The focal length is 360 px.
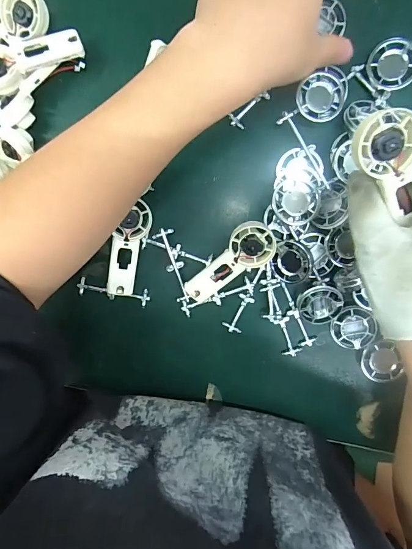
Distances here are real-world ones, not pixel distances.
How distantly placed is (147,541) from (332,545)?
11.4 cm

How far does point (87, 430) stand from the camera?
0.882ft

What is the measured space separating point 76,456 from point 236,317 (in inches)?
6.82

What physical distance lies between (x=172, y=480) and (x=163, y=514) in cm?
5.3

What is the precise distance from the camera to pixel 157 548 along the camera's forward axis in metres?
0.194

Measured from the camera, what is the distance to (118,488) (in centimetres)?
22.3

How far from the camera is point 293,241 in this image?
1.019 ft

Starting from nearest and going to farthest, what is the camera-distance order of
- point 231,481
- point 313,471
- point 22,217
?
point 22,217 → point 231,481 → point 313,471

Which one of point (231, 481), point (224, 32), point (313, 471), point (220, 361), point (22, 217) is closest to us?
point (224, 32)

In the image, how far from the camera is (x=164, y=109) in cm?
21.1

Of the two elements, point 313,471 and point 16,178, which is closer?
point 16,178

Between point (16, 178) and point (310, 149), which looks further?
point (310, 149)

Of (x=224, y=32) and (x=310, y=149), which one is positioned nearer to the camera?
(x=224, y=32)

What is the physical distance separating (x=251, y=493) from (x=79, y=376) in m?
0.212

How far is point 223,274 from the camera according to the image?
1.052 feet

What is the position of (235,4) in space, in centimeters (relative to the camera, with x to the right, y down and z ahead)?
(1.7, -15.5, 20.8)

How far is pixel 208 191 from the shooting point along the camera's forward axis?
33.2cm

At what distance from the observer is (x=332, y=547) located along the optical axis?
221 mm

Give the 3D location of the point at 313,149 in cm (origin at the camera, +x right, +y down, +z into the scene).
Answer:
(8.8, -10.2, 29.7)

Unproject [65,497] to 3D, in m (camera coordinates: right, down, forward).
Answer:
(-0.080, 0.128, 0.208)

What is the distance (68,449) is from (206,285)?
0.542ft

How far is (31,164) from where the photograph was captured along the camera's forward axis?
0.754ft

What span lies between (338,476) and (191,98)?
12.54 inches
